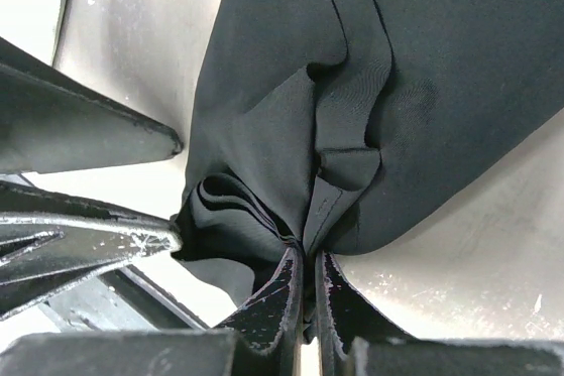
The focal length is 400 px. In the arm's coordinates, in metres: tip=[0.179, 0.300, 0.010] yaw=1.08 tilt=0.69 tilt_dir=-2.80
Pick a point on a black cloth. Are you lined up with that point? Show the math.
Black cloth: at (366, 83)
Where the gripper would land, going straight down: (313, 254)
Offset right in the image ≈ 0.021 m
Offset up in the image ≈ 0.065 m
Image right, in the arm's axes = (cos(yaw), sin(yaw)) = (cos(1.08), sin(1.08)) = (0.471, 0.882)
Image up, in the arm's axes = (-sin(yaw), cos(yaw)) = (-0.882, 0.471)
Move = offset right × image right + offset up × image up = 0.021 × (0.471, 0.882) + 0.065 × (-0.882, 0.471) = (-0.047, 0.049) m
New position = tip + move = (0.179, 0.300) + (-0.047, 0.049) = (0.132, 0.349) m
Distance to move = √((-0.047)² + 0.049²) = 0.068 m
Lined up (within 0.02 m)? 0.068 ≥ 0.02, so no
